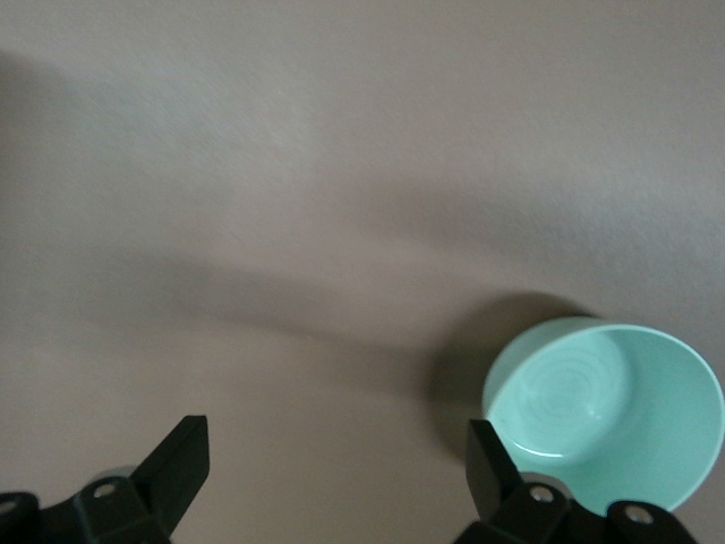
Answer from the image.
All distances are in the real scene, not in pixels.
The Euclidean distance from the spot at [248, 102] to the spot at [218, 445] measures 20 cm.
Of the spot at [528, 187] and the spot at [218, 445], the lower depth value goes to the spot at [528, 187].
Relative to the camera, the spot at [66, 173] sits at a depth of 23 cm.
